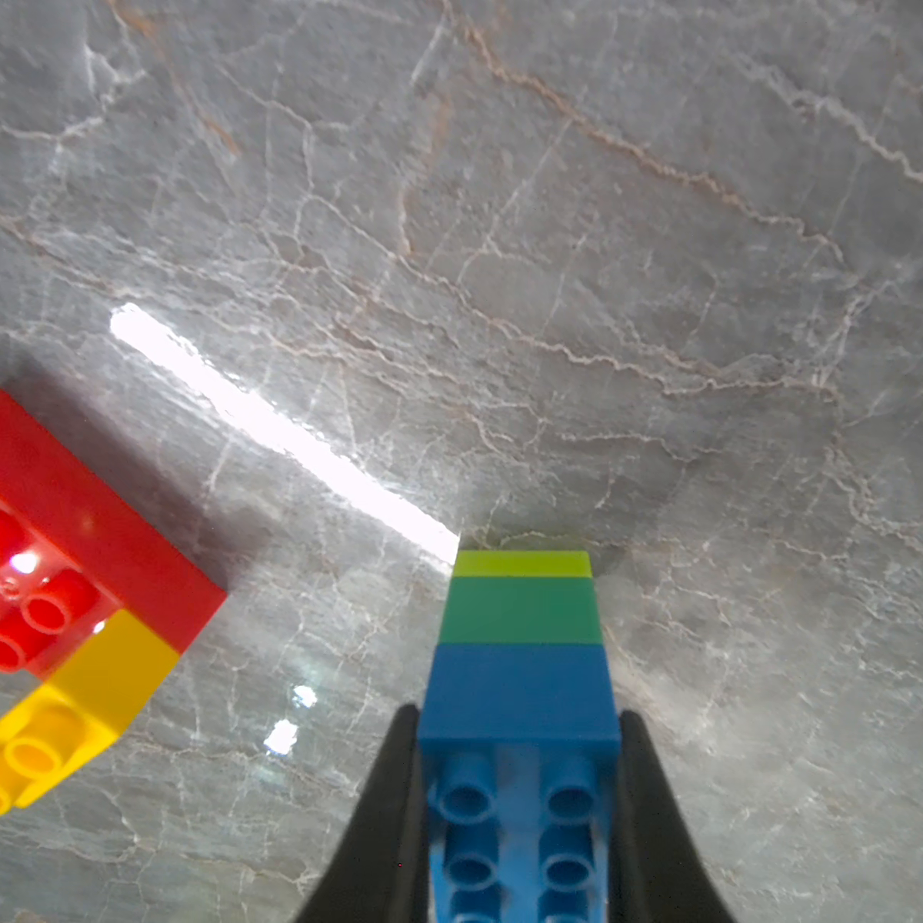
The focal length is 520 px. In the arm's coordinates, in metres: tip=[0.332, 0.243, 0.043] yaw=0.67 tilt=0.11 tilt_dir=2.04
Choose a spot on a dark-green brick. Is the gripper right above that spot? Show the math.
Dark-green brick: at (518, 611)
Spot straight below the gripper: (515, 744)
Error right in the picture ≈ 0.001 m
Error up in the picture ≈ 0.016 m
Picture right, in the arm's axes = (cos(yaw), sin(yaw)) = (cos(0.67), sin(0.67)) = (0.784, 0.621)
Picture up, in the arm's axes = (-sin(yaw), cos(yaw)) = (-0.621, 0.784)
Move = error right · picture right + error up · picture up = 0.001 · (0.784, 0.621) + 0.016 · (-0.621, 0.784) = (-0.009, 0.013) m
New position = tip + move = (0.332, 0.243) + (-0.009, 0.013) = (0.323, 0.256) m
Distance to move = √((-0.009)² + 0.013²) = 0.016 m
Lined up (within 0.02 m)? 0.016 < 0.02, so yes
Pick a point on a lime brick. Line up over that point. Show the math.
Lime brick: at (523, 564)
Spot straight below the gripper: (515, 744)
Error right in the picture ≈ 0.003 m
Error up in the picture ≈ 0.017 m
Picture right, in the arm's axes = (cos(yaw), sin(yaw)) = (cos(0.67), sin(0.67)) = (0.784, 0.621)
Picture up, in the arm's axes = (-sin(yaw), cos(yaw)) = (-0.621, 0.784)
Move = error right · picture right + error up · picture up = 0.003 · (0.784, 0.621) + 0.017 · (-0.621, 0.784) = (-0.008, 0.015) m
New position = tip + move = (0.332, 0.243) + (-0.008, 0.015) = (0.324, 0.258) m
Distance to move = √((-0.008)² + 0.015²) = 0.017 m
Lined up already (within 0.02 m)? 0.017 < 0.02, so yes
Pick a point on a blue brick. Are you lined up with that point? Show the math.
Blue brick: at (518, 688)
Spot straight below the gripper: (515, 744)
Error right in the picture ≈ 0.001 m
Error up in the picture ≈ 0.014 m
Picture right, in the arm's axes = (cos(yaw), sin(yaw)) = (cos(0.67), sin(0.67)) = (0.784, 0.621)
Picture up, in the arm's axes = (-sin(yaw), cos(yaw)) = (-0.621, 0.784)
Move = error right · picture right + error up · picture up = 0.001 · (0.784, 0.621) + 0.014 · (-0.621, 0.784) = (-0.008, 0.012) m
New position = tip + move = (0.332, 0.243) + (-0.008, 0.012) = (0.324, 0.255) m
Distance to move = √((-0.008)² + 0.012²) = 0.014 m
Lined up (within 0.02 m)? 0.014 < 0.02, so yes
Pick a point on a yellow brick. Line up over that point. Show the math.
Yellow brick: at (82, 704)
Spot straight below the gripper: (515, 744)
Error right in the picture ≈ -0.079 m
Error up in the picture ≈ 0.006 m
Picture right, in the arm's axes = (cos(yaw), sin(yaw)) = (cos(0.67), sin(0.67)) = (0.784, 0.621)
Picture up, in the arm's axes = (-sin(yaw), cos(yaw)) = (-0.621, 0.784)
Move = error right · picture right + error up · picture up = -0.079 · (0.784, 0.621) + 0.006 · (-0.621, 0.784) = (-0.066, -0.044) m
New position = tip + move = (0.332, 0.243) + (-0.066, -0.044) = (0.266, 0.199) m
Distance to move = √((-0.066)² + (-0.044)²) = 0.079 m
Lined up already (within 0.02 m)? 0.079 ≥ 0.02, so no
